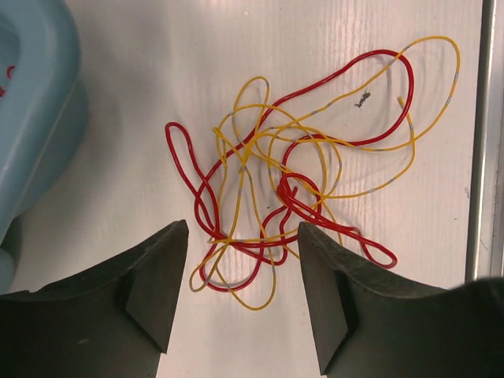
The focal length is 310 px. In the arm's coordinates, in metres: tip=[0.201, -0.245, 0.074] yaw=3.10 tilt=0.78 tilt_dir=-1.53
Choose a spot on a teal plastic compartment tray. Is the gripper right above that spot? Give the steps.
Teal plastic compartment tray: pixel (42, 100)
Spot straight below the gripper: (253, 207)
Offset right in the picture ≈ -0.071 m
Offset up in the picture ≈ 0.056 m
Picture right, in the arm's axes = (cos(yaw), sin(yaw)) = (cos(3.10), sin(3.10)) = (-0.999, 0.042)
Picture up, in the arm's axes = (-sin(yaw), cos(yaw)) = (-0.042, -0.999)
Move = offset right · picture right + offset up · picture up = -0.071 · (-0.999, 0.042) + 0.056 · (-0.042, -0.999) = (0.069, -0.059) m
Goal = tip + move = (0.201, -0.245) + (0.069, -0.059) = (0.270, -0.304) m
Length of the move = √(0.069² + (-0.059)²) = 0.091 m
Lined up (within 0.02 m)? 0.091 ≥ 0.02, so no
